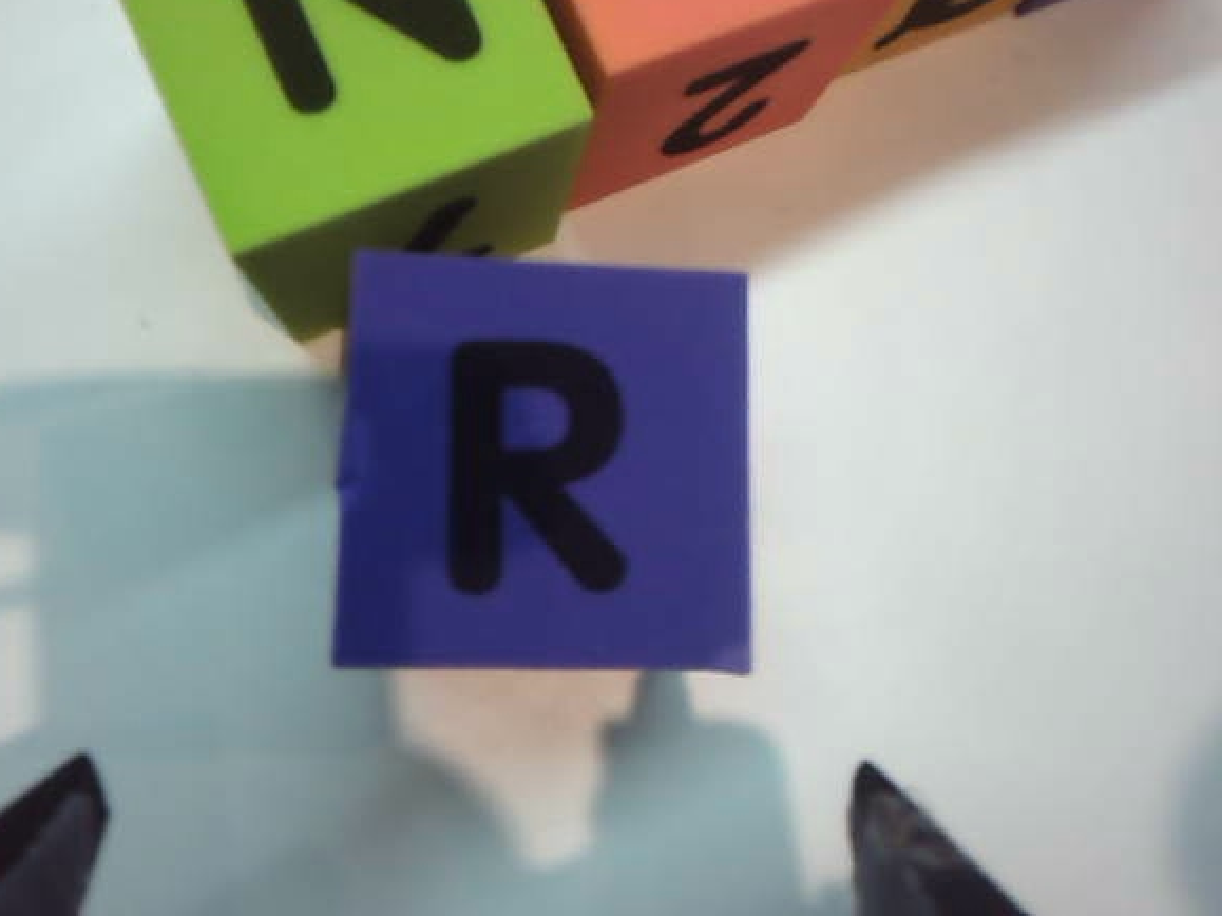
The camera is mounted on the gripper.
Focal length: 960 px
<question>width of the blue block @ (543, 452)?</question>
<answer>0.050 metres</answer>
